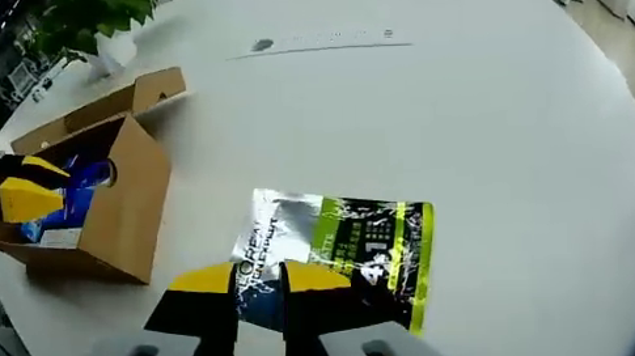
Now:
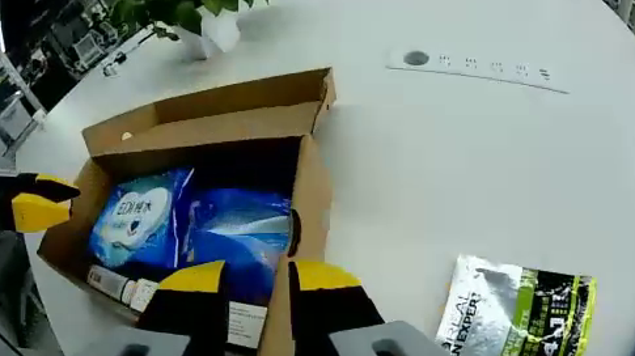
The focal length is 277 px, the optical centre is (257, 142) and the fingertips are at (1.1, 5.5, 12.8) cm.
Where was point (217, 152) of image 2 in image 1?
[88, 139]
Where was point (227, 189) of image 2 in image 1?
[97, 163]
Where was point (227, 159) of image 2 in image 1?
[94, 142]
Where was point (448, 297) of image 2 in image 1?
[247, 223]
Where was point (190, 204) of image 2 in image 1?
[81, 180]
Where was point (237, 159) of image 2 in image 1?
[99, 141]
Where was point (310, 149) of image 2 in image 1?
[129, 125]
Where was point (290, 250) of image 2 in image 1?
[106, 189]
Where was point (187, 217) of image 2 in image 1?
[75, 187]
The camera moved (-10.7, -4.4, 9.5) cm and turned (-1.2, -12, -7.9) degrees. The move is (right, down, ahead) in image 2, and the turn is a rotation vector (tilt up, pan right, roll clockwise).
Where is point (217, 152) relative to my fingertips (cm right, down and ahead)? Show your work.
Same point in image 1: (88, 139)
Lens distortion: too large to triangulate
Estimated depth ≈ 23.4 cm
Right of the camera = (x - centre x) · depth / focal length = (217 - 257) · 23.4 / 277 = -3.4 cm
Down from the camera = (y - centre y) · depth / focal length = (152 - 142) · 23.4 / 277 = 0.8 cm
From the fingertips = (right, down, depth) - fingertips = (-3.4, 0.8, 23.4) - (1.1, 5.5, 12.8) = (-4.5, -4.7, 10.6) cm
Between the fingers? no
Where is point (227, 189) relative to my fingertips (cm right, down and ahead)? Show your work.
Same point in image 1: (97, 163)
Lens distortion: too large to triangulate
Estimated depth ≈ 23.4 cm
Right of the camera = (x - centre x) · depth / focal length = (227 - 257) · 23.4 / 277 = -2.5 cm
Down from the camera = (y - centre y) · depth / focal length = (189 - 142) · 23.4 / 277 = 4.0 cm
From the fingertips = (right, down, depth) - fingertips = (-2.5, 4.0, 23.4) - (1.1, 5.5, 12.8) = (-3.6, -1.5, 10.6) cm
Between the fingers? no
